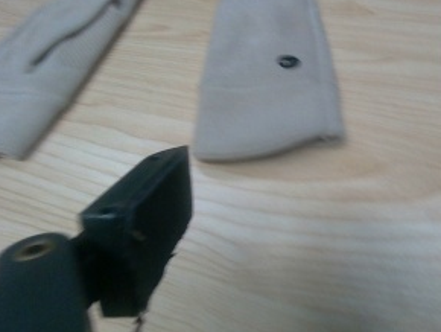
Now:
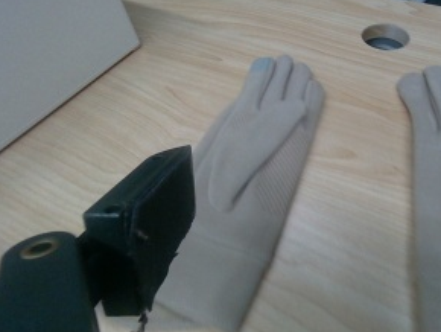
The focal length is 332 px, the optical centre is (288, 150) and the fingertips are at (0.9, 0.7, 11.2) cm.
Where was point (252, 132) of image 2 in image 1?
[60, 12]
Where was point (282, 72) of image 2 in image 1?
out of view
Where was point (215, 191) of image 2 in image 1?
[17, 60]
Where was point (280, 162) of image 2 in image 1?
[89, 33]
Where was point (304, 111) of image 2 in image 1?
out of view
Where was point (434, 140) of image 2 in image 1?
[231, 2]
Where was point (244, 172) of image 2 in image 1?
[45, 40]
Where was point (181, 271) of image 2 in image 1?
out of view
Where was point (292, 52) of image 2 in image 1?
out of view
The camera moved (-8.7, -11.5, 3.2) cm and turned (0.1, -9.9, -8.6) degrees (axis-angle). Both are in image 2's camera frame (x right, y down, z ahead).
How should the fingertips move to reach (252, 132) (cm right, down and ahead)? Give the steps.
Match in image 1: (60, 12)
Lens distortion: small
Without the rotation = (60, 12) rotated by (-0.1, 9.9, 8.6) degrees = (156, -1)
Disparity in y = -1 − 132 = -133 px
Pixels from centre = -1 − 150 = -151 px
Depth = (focal length × move down − pixels from centre × move ahead) / disparity = (332 × (-11.5) − (-151) × 3.2) / (-133) = (-3818 − (-483.2)) / (-133) = -3334.8 / (-133) = 25.1 cm
Right of the camera = (x − centre x) × depth / focal length = (252 − 288) × 25.1 / 332 = -2.7 cm
Down from the camera = (y − centre y) × depth / focal length = (132 − 150) × 25.1 / 332 = -1.4 cm
From the fingertips = (right, down, depth) − fingertips = (-2.7, -1.4, 25.1) − (0.9, 0.7, 11.2) = (-3.6, -2.1, 13.9) cm
Would the fingertips close on that exact spot? no
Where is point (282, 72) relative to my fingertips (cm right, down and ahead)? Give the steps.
Match in image 1: out of view, so can't triangulate
Depth by eye ≈ 30.3 cm
Right of the camera = (x − centre x) × depth / focal length = (282 − 288) × 30.3 / 332 = -0.5 cm
Down from the camera = (y − centre y) × depth / focal length = (72 − 150) × 30.3 / 332 = -7.1 cm
From the fingertips = (right, down, depth) − fingertips = (-0.5, -7.1, 30.3) − (0.9, 0.7, 11.2) = (-1.4, -7.8, 19.1) cm
Would the fingertips close on that exact spot? no
